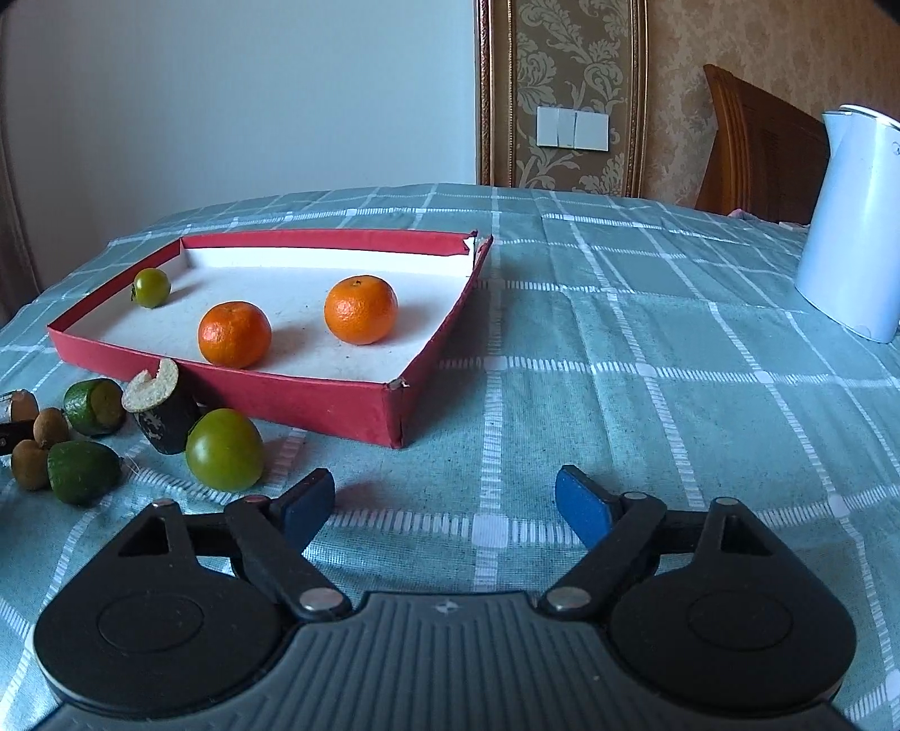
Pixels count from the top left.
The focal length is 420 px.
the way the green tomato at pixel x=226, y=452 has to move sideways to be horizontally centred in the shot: right.
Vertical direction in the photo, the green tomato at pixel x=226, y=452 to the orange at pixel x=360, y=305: up.
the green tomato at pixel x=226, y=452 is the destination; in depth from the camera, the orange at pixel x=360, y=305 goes closer
